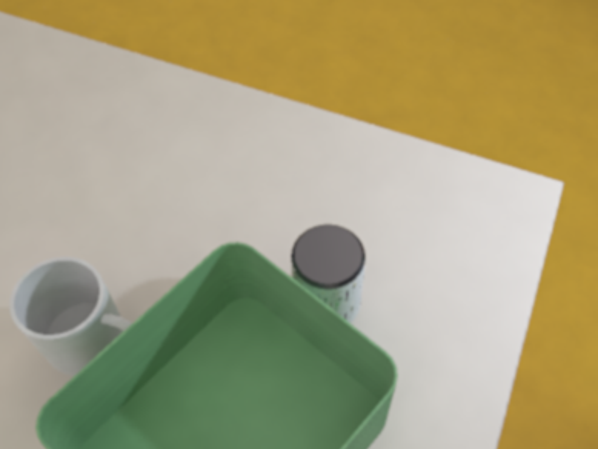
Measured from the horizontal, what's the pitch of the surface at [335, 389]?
0°.
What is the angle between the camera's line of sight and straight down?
32°.
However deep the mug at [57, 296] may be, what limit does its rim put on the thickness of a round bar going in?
8 centimetres.
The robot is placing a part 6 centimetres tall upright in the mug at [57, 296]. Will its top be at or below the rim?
Yes.
